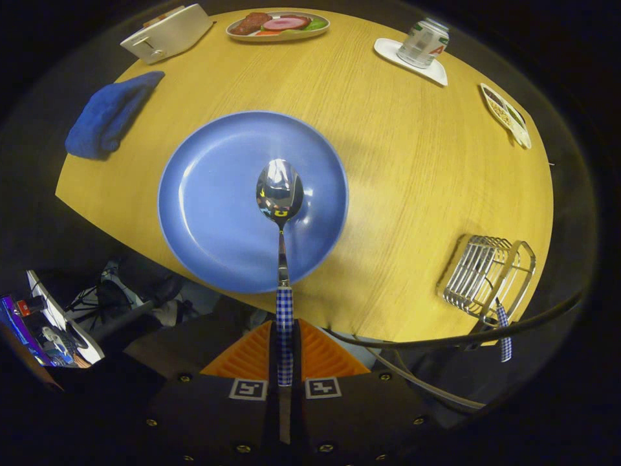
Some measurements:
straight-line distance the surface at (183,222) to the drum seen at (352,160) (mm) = not found
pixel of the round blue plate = (210,213)
